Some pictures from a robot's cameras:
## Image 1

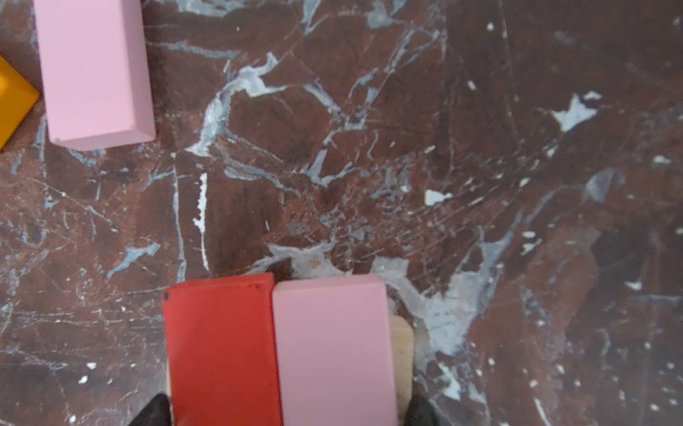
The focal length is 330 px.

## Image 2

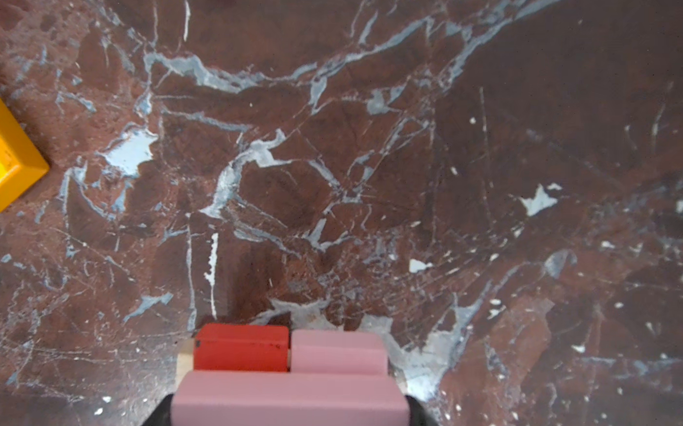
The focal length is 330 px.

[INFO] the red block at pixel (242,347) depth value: 96mm
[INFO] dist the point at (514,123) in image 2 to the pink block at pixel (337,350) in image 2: 102mm
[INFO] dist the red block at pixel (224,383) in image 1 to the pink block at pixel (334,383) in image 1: 29mm
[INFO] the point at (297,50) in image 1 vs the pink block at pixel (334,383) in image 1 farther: the point at (297,50) in image 1
